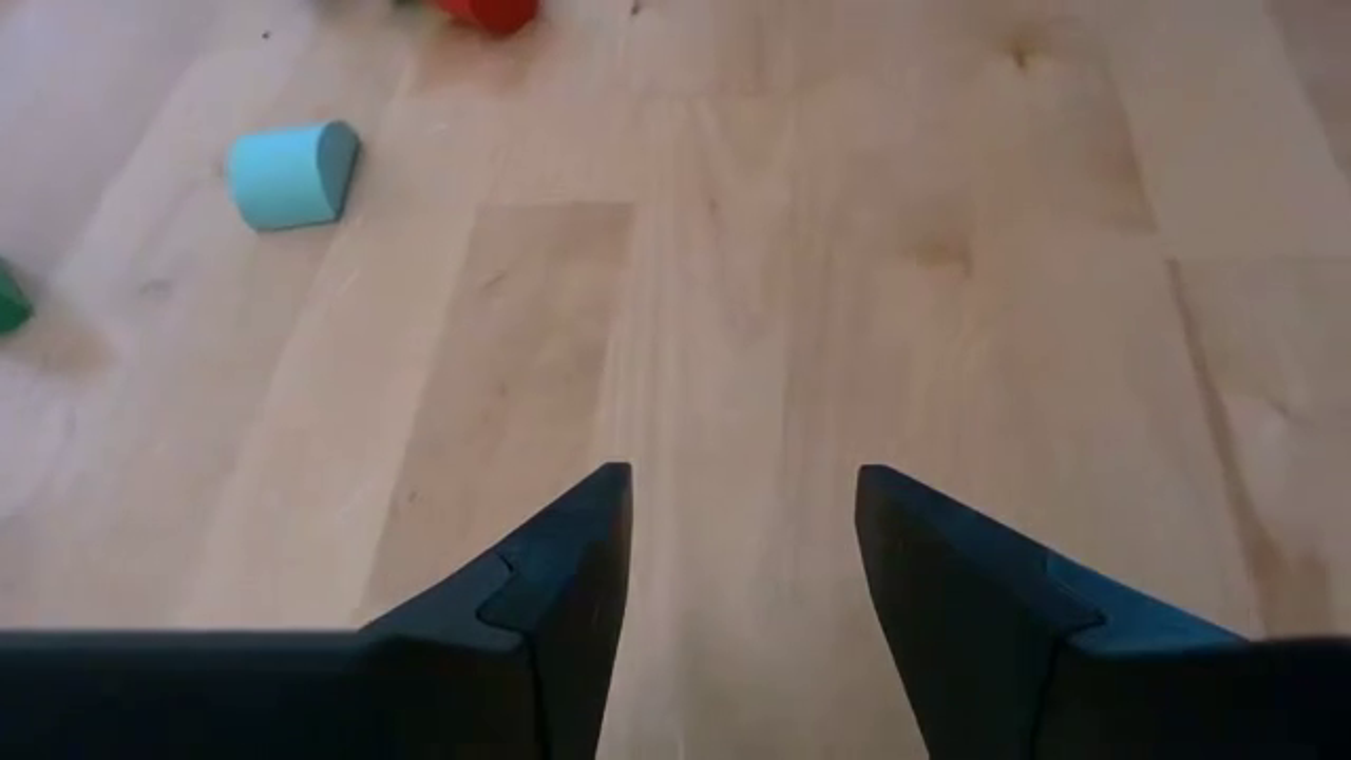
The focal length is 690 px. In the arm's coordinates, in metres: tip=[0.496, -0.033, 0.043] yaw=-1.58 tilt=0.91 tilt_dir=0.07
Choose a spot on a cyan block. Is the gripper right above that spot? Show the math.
Cyan block: at (292, 174)
Going straight down, the gripper lands at: (748, 583)
Error right in the image ≈ -0.132 m
Error up in the image ≈ 0.122 m
Image right, in the arm's axes = (cos(yaw), sin(yaw)) = (cos(-1.58), sin(-1.58)) = (-0.009, -1.000)
Image up, in the arm's axes = (-sin(yaw), cos(yaw)) = (1.000, -0.009)
Move = error right × image right + error up × image up = -0.132 × (-0.009, -1.000) + 0.122 × (1.000, -0.009) = (0.123, 0.131) m
Target = tip + move = (0.496, -0.033) + (0.123, 0.131) = (0.619, 0.098) m
Distance to move = √(0.123² + 0.131²) = 0.180 m
Lined up (within 0.02 m)? 0.180 ≥ 0.02, so no
